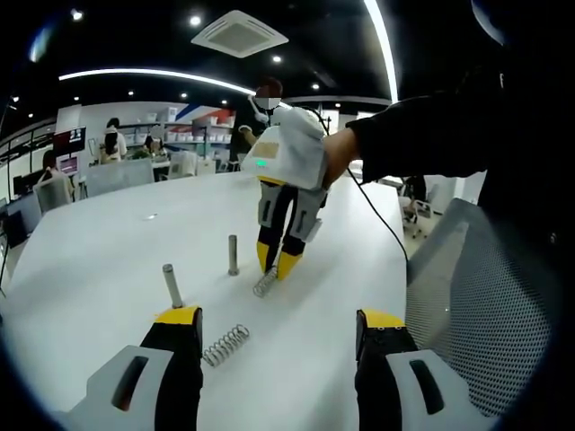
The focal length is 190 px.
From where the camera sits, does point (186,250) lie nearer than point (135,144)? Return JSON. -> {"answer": true}
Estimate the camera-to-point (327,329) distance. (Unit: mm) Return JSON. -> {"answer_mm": 179}
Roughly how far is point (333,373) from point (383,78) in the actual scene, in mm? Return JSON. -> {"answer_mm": 4465}
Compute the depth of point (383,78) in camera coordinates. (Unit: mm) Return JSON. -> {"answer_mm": 2665}
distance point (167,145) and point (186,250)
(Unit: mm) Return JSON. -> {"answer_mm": 4418}
